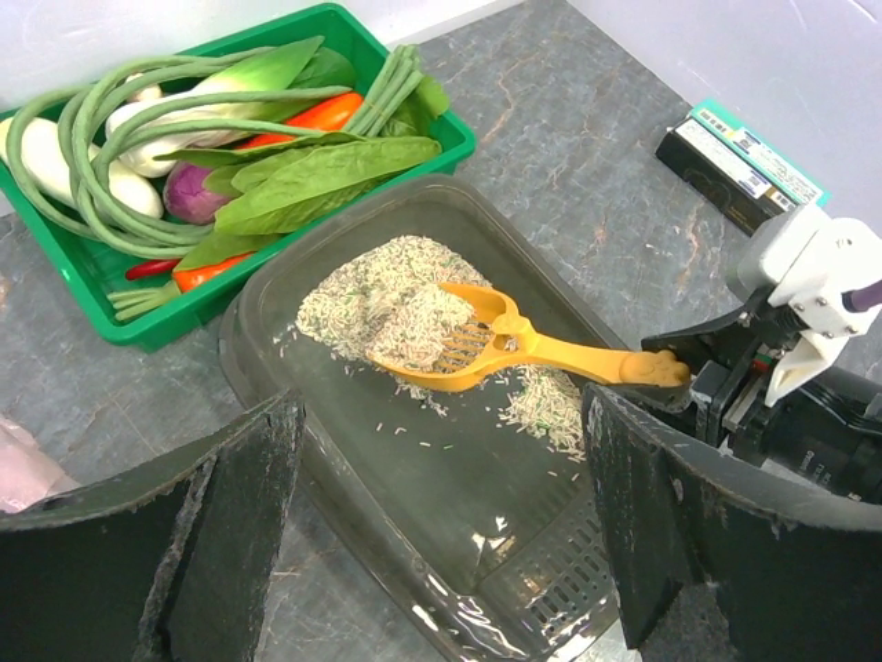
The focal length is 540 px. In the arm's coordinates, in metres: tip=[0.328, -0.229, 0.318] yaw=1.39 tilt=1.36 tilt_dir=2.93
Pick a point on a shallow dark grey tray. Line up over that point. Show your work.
Shallow dark grey tray: pixel (476, 531)
Spot straight below the gripper: (398, 526)
Gap right in the image ~ 0.066 m
Gap up in the image ~ 0.009 m
Image right, in the arm's axes = (cos(yaw), sin(yaw)) = (cos(1.39), sin(1.39)) = (0.180, 0.984)
Image up, in the arm's axes = (-sin(yaw), cos(yaw)) = (-0.984, 0.180)
Move = gap right * image right + gap up * image up = 0.066 * (0.180, 0.984) + 0.009 * (-0.984, 0.180) = (0.003, 0.067) m
Goal = tip + move = (0.328, -0.229) + (0.003, 0.067) = (0.331, -0.162) m
Length of the move = sqrt(0.003**2 + 0.067**2) = 0.067 m
Lined up to begin with (within 0.02 m)? 0.067 >= 0.02, so no
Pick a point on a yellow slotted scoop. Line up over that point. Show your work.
Yellow slotted scoop: pixel (478, 348)
Spot straight below the gripper: (398, 526)
Gap right in the image ~ 0.061 m
Gap up in the image ~ 0.140 m
Image right, in the arm's axes = (cos(yaw), sin(yaw)) = (cos(1.39), sin(1.39)) = (0.180, 0.984)
Image up, in the arm's axes = (-sin(yaw), cos(yaw)) = (-0.984, 0.180)
Move = gap right * image right + gap up * image up = 0.061 * (0.180, 0.984) + 0.140 * (-0.984, 0.180) = (-0.127, 0.085) m
Goal = tip + move = (0.328, -0.229) + (-0.127, 0.085) = (0.201, -0.144) m
Length of the move = sqrt((-0.127)**2 + 0.085**2) = 0.153 m
Lined up to begin with (within 0.02 m)? 0.153 >= 0.02, so no
